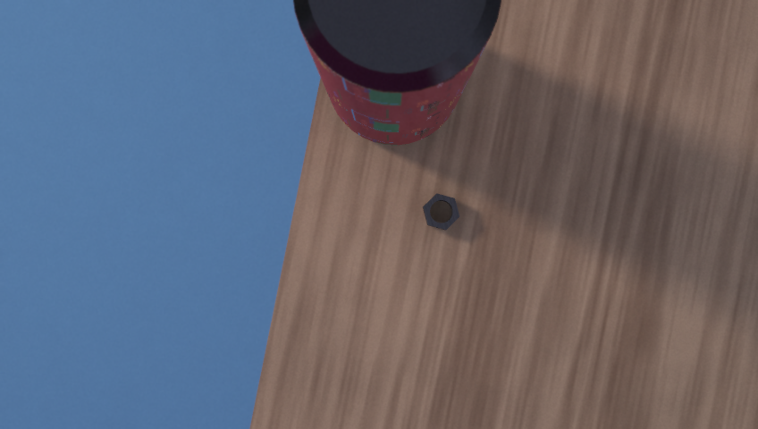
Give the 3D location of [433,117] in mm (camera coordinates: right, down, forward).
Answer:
(18, -32, 291)

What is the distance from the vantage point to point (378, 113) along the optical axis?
0.866ft

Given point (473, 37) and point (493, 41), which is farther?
point (493, 41)

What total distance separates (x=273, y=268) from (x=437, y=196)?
0.74m

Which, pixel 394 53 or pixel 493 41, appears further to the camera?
pixel 493 41

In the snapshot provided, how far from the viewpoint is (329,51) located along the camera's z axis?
0.721ft

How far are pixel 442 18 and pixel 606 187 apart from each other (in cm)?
15.6

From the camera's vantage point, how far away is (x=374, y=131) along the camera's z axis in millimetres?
312

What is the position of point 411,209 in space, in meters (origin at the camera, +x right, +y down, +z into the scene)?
(0.013, -0.002, 0.351)

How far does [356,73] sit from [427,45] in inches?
0.75

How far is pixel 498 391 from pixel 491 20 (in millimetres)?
175

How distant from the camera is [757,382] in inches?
13.69

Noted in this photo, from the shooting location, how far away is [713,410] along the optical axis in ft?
1.14

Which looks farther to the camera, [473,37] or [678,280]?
[678,280]

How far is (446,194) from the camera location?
351mm

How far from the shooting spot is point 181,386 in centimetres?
105.9

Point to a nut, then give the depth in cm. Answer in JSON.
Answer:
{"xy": [453, 211], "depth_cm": 34.4}

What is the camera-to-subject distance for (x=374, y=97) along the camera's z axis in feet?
0.77
